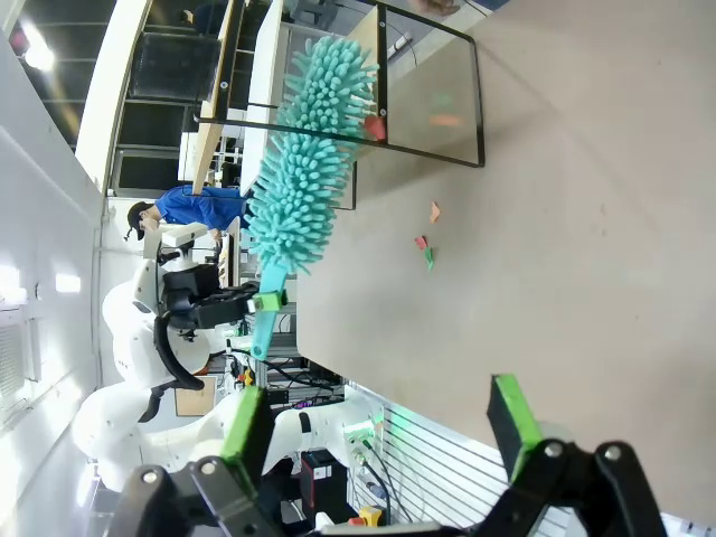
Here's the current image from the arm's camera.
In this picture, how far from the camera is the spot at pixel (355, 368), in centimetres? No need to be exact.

Approximately 84 centimetres.

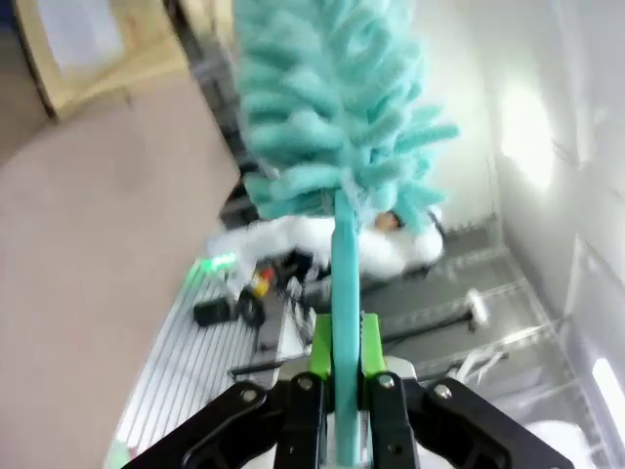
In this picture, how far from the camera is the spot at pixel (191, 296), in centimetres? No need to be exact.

Approximately 94 centimetres.

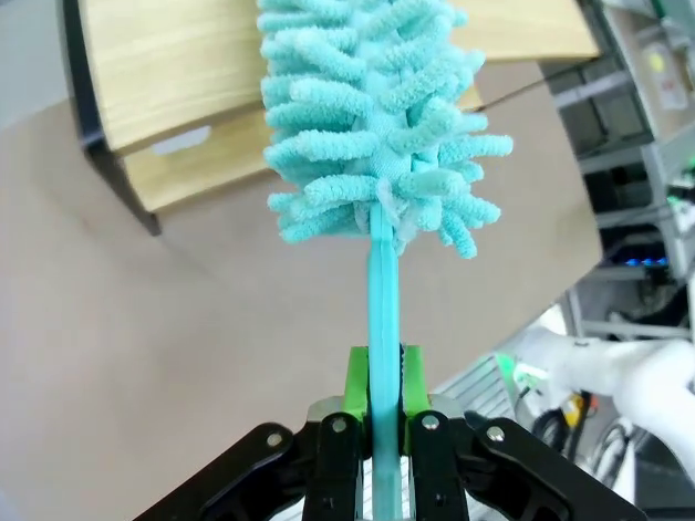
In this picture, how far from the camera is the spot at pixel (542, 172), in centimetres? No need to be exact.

Approximately 71 centimetres.

